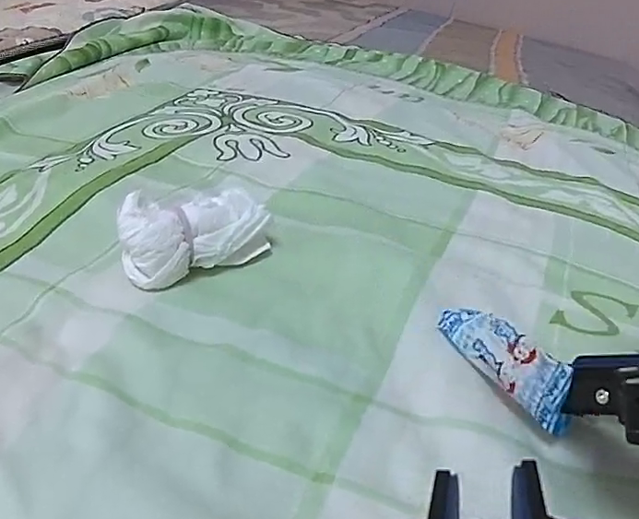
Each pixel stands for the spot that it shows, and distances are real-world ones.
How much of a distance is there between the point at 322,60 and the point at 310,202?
0.462 meters

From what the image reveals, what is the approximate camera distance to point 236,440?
0.669 feet

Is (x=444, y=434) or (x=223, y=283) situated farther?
(x=223, y=283)

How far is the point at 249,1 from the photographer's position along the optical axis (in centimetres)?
132.6

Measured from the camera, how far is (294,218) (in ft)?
1.167

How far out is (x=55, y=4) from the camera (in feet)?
2.938

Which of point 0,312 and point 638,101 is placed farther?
point 638,101

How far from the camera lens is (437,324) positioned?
272 mm

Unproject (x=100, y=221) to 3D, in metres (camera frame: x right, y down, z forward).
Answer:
(-0.137, -0.027, 0.334)

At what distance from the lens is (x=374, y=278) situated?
0.302 m

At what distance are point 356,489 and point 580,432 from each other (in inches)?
4.03

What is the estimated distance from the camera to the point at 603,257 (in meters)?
0.353

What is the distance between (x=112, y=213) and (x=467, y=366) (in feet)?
0.770

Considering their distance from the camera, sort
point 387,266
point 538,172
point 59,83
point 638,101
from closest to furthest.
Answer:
point 387,266 → point 538,172 → point 59,83 → point 638,101

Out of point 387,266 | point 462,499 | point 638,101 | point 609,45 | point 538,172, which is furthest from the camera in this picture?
point 609,45

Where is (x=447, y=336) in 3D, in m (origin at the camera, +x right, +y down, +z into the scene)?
(0.060, 0.036, 0.262)

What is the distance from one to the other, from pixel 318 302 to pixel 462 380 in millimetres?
82

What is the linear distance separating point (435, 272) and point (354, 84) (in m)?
0.401

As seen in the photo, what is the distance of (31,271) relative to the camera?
288mm

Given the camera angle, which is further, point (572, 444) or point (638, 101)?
point (638, 101)

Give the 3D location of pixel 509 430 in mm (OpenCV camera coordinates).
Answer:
(76, 70, 213)

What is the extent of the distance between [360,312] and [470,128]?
0.367m

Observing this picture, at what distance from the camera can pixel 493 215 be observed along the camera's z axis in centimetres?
38.9
